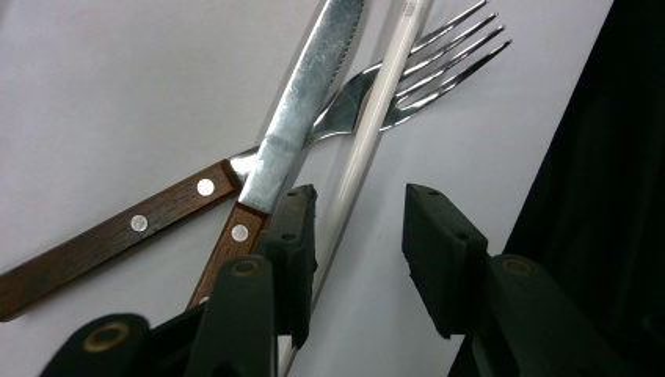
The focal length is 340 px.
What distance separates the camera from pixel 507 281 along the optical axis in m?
0.065

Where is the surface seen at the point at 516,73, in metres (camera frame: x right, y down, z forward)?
(0.072, -0.045, 0.132)

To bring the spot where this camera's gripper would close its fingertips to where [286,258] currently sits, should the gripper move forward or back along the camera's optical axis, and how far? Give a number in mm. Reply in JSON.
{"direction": "back", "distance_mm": 42}

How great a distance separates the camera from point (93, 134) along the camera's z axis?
12.9 centimetres

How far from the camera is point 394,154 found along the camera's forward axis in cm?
13.1

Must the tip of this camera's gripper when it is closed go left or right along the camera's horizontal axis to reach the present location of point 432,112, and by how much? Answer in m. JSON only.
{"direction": "right", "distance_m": 0.029}

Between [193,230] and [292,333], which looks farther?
[193,230]

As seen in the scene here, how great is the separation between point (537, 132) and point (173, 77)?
0.143 metres

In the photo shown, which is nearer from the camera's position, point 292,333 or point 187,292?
point 292,333

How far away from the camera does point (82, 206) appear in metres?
0.128

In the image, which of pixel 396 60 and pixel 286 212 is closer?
pixel 286 212

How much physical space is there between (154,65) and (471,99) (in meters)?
0.123

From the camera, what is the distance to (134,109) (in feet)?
0.425

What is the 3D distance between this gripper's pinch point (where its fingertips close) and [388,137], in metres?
0.035

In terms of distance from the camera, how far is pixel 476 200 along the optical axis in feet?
0.431

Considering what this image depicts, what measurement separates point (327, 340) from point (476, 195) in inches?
3.13

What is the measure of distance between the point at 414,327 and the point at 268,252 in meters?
0.082

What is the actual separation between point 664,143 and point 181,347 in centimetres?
22.0

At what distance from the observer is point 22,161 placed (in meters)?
0.128

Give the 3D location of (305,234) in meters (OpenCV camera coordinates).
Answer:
(-0.006, 0.011, 0.079)

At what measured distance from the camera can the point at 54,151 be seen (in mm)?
129

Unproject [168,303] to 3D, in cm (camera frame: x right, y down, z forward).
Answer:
(-6.2, 4.3, 12.8)

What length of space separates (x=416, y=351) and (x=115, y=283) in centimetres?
11.7

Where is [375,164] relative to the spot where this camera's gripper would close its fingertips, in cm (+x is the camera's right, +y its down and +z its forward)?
(0.7, -1.7, 1.7)

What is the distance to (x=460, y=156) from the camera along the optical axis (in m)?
0.132
